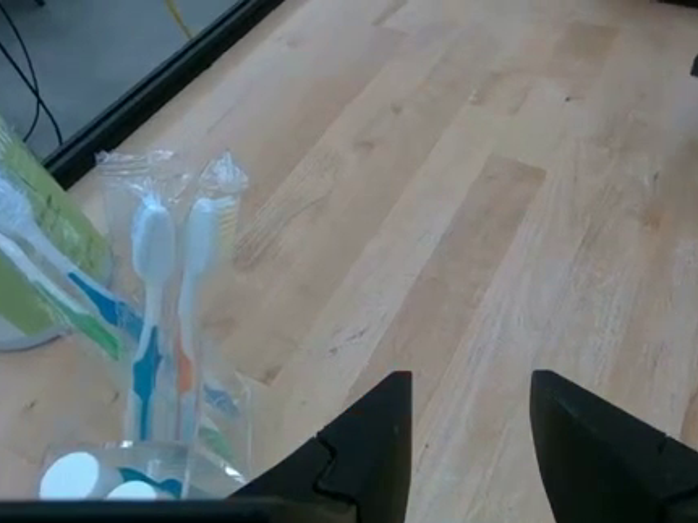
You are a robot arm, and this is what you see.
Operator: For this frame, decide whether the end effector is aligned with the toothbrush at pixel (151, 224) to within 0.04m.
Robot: no
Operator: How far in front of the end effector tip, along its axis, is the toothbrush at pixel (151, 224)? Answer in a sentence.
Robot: Depth-wise, along the approach, the toothbrush at pixel (151, 224) lies in front of the fingers by 0.083m.
